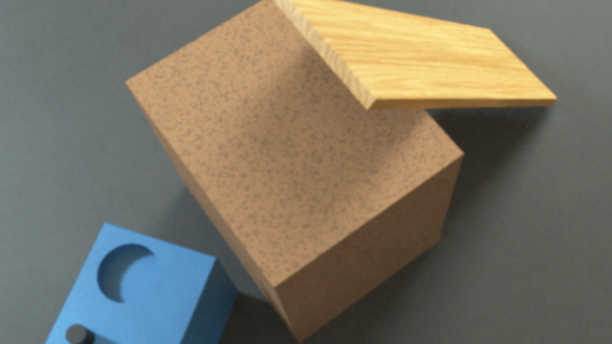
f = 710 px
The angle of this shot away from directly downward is 25 deg.
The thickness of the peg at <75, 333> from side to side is 1 centimeter.
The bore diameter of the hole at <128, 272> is 3 centimeters.
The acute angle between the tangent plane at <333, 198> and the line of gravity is 90 deg.
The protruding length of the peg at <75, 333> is 1 centimeter.
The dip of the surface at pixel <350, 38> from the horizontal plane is 46 deg.
